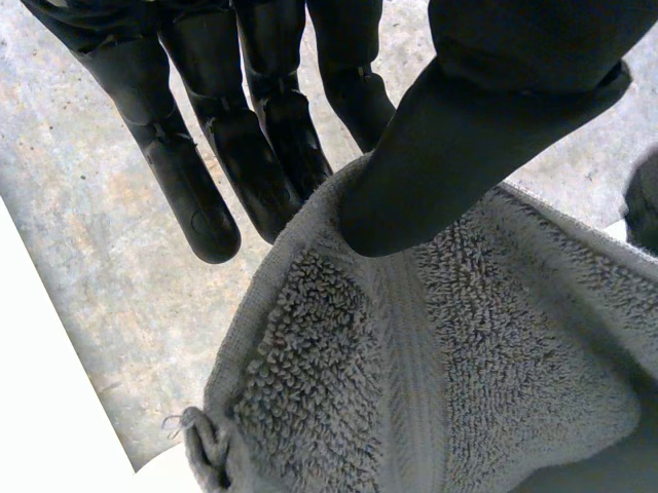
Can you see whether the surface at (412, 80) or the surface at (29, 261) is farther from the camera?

The surface at (412, 80).

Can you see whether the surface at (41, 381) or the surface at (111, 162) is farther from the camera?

The surface at (111, 162).

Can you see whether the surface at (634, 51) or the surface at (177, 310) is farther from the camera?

The surface at (634, 51).

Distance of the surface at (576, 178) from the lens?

0.786 m.

